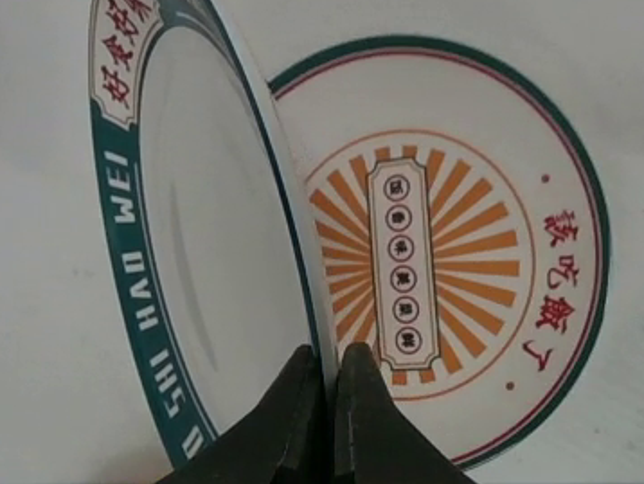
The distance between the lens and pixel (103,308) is 0.355m.
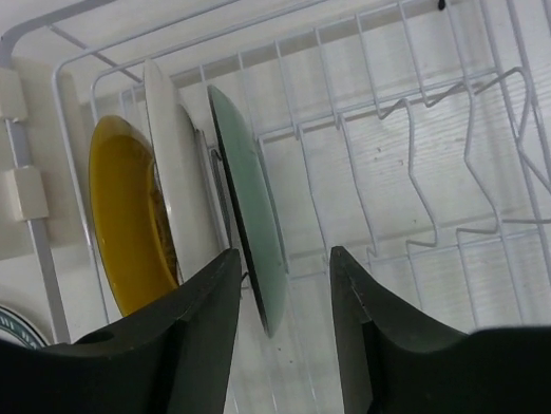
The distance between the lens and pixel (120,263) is 0.199m.
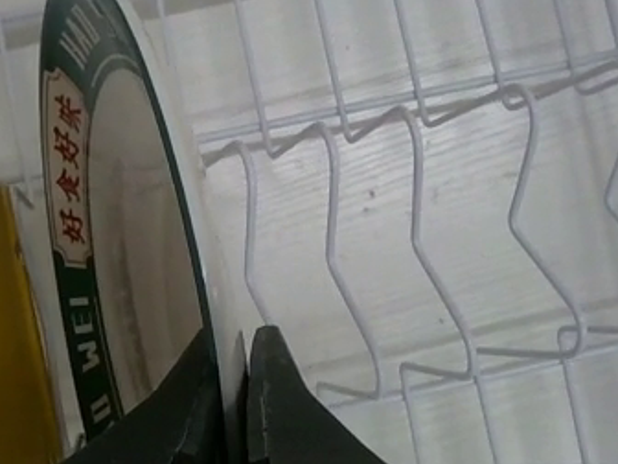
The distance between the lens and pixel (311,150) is 0.294m.
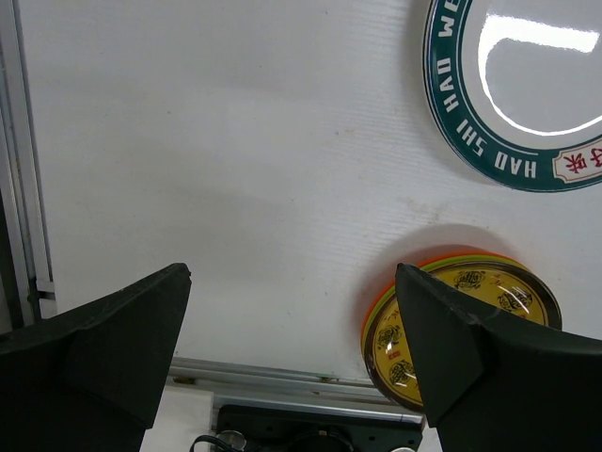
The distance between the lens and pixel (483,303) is 0.097m.
